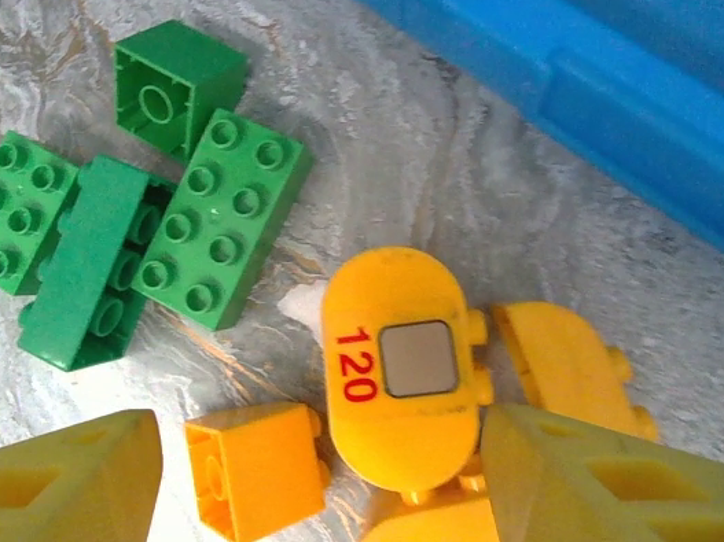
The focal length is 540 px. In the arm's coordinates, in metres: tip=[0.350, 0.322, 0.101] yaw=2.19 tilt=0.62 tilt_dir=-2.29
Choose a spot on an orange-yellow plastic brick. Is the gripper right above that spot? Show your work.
Orange-yellow plastic brick: at (261, 476)
Where the gripper would land: (352, 392)
Gap right in the picture ≈ -0.027 m
Gap up in the picture ≈ -0.025 m
Picture right, in the arm's axes = (cos(yaw), sin(yaw)) = (cos(2.19), sin(2.19)) = (-0.580, 0.814)
Picture up, in the arm's axes = (-sin(yaw), cos(yaw)) = (-0.814, -0.580)
Move = gap right · picture right + gap up · picture up = -0.027 · (-0.580, 0.814) + (-0.025) · (-0.814, -0.580) = (0.036, -0.007) m
New position = tip + move = (0.350, 0.322) + (0.036, -0.007) = (0.386, 0.315) m
Distance to move = √(0.036² + (-0.007)²) = 0.037 m
Lined up (within 0.02 m)? 0.037 ≥ 0.02, so no
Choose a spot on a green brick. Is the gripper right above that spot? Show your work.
Green brick: at (227, 211)
Where the gripper would land: (352, 392)
Gap right in the picture ≈ -0.038 m
Gap up in the picture ≈ 0.052 m
Picture right, in the arm's axes = (cos(yaw), sin(yaw)) = (cos(2.19), sin(2.19)) = (-0.580, 0.814)
Picture up, in the arm's axes = (-sin(yaw), cos(yaw)) = (-0.814, -0.580)
Move = gap right · picture right + gap up · picture up = -0.038 · (-0.580, 0.814) + 0.052 · (-0.814, -0.580) = (-0.020, -0.061) m
New position = tip + move = (0.350, 0.322) + (-0.020, -0.061) = (0.330, 0.261) m
Distance to move = √((-0.020)² + (-0.061)²) = 0.064 m
Lined up (within 0.02 m)? 0.064 ≥ 0.02, so no
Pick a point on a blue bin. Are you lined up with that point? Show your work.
Blue bin: at (606, 81)
Where the gripper would land: (352, 392)
Gap right in the picture ≈ 0.060 m
Gap up in the picture ≈ 0.069 m
Picture right, in the arm's axes = (cos(yaw), sin(yaw)) = (cos(2.19), sin(2.19)) = (-0.580, 0.814)
Picture up, in the arm's axes = (-sin(yaw), cos(yaw)) = (-0.814, -0.580)
Move = gap right · picture right + gap up · picture up = 0.060 · (-0.580, 0.814) + 0.069 · (-0.814, -0.580) = (-0.091, 0.009) m
New position = tip + move = (0.350, 0.322) + (-0.091, 0.009) = (0.259, 0.331) m
Distance to move = √((-0.091)² + 0.009²) = 0.091 m
Lined up (within 0.02 m)? 0.091 ≥ 0.02, so no
